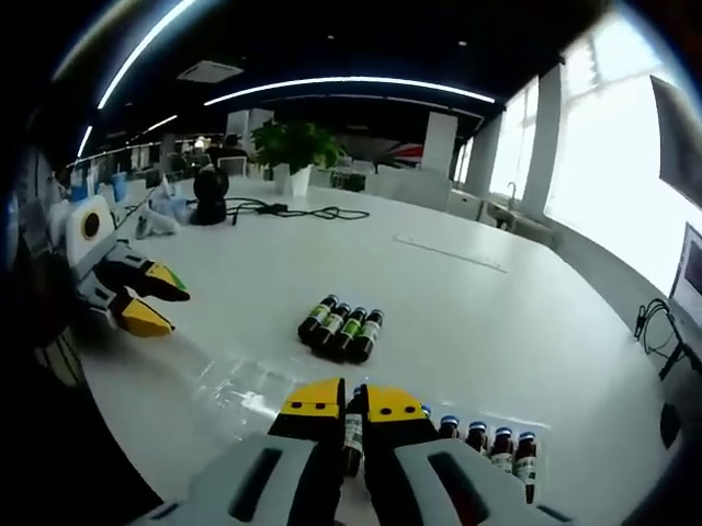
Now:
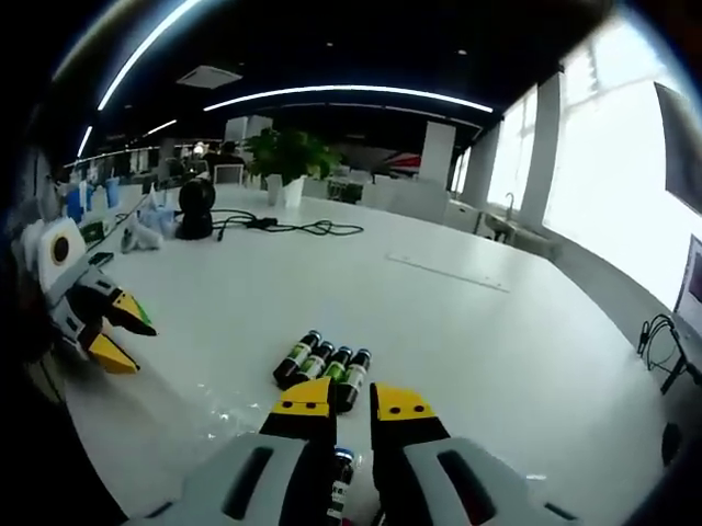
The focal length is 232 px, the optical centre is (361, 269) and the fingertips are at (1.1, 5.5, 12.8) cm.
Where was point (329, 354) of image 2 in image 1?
[346, 313]
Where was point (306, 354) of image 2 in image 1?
[326, 313]
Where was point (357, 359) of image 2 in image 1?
[371, 317]
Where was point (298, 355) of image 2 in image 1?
[319, 314]
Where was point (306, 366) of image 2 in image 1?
[327, 322]
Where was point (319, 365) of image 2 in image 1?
[338, 321]
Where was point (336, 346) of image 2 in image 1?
[352, 307]
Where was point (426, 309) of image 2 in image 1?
[432, 283]
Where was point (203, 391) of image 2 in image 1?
[230, 348]
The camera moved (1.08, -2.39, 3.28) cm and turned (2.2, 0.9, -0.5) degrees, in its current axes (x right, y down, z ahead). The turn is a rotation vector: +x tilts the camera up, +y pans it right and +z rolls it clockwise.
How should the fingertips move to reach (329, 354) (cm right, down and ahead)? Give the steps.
In image 1: (346, 313)
Lens distortion: too large to triangulate
Depth ~ 20.7 cm
Right of the camera ~ -3.0 cm
Down from the camera ~ 8.0 cm
Offset = (right, down, depth) - fingertips = (-3.0, 8.0, 20.7) - (1.1, 5.5, 12.8) = (-4.1, 2.5, 7.9) cm
Between the fingers? no
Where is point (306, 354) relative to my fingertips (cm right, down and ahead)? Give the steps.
In image 1: (326, 313)
Lens distortion: too large to triangulate
Depth ~ 20.0 cm
Right of the camera ~ -5.0 cm
Down from the camera ~ 7.8 cm
Offset = (right, down, depth) - fingertips = (-5.0, 7.8, 20.0) - (1.1, 5.5, 12.8) = (-6.1, 2.3, 7.2) cm
Between the fingers? no
